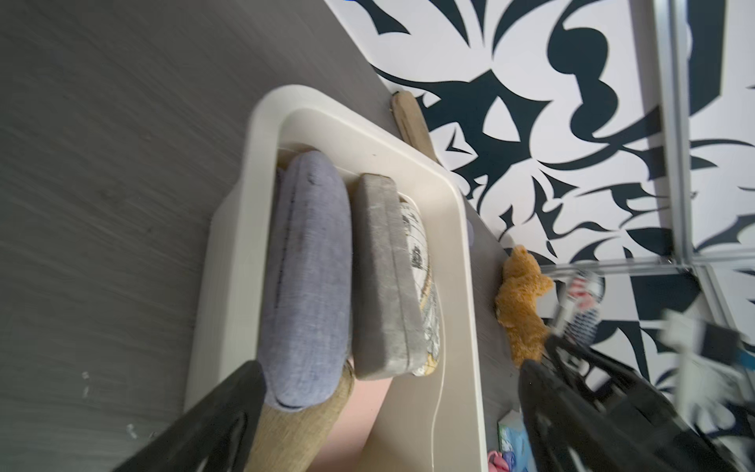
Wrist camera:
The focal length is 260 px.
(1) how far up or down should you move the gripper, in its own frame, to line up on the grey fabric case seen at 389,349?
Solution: Down: 5.7 cm.
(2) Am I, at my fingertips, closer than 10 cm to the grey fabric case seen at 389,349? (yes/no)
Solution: Yes.
